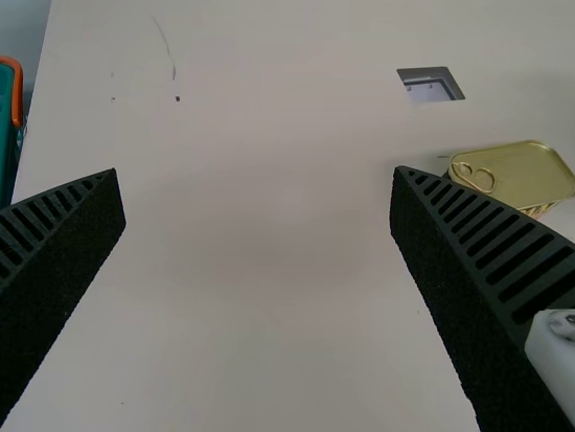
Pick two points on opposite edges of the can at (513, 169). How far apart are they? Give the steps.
Real span ≈ 7.8 cm
Endpoints: (474, 151), (572, 196)
Span in pixels = √((572 - 474)² + (196 - 151)²) = 108 px
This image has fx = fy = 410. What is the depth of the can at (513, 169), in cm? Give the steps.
Depth = focal length · real span / span in pixels = 410 · 7.8 / 108 = 29.6 cm
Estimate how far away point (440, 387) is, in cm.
26.6
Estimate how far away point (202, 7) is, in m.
0.465
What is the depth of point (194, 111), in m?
0.377
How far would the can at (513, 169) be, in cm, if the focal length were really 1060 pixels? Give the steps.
Depth = focal length · real span / span in pixels = 1060 · 7.8 / 108 = 76.6 cm
